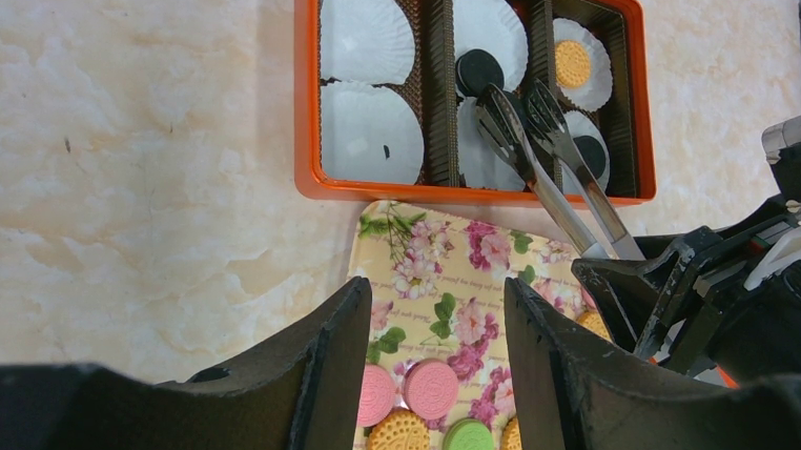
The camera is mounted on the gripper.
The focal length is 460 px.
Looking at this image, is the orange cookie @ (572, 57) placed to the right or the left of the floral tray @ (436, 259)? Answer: Right.
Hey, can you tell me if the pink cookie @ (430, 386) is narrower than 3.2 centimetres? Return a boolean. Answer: False
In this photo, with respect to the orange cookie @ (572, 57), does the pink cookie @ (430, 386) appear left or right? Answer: Left.
